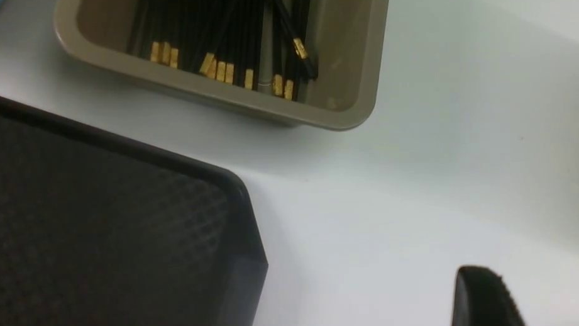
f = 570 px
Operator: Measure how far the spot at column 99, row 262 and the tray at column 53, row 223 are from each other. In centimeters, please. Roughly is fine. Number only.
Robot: 4
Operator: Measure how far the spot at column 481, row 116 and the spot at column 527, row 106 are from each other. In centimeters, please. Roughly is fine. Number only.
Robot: 6
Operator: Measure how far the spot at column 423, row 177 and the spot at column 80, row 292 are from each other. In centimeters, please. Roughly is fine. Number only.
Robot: 30
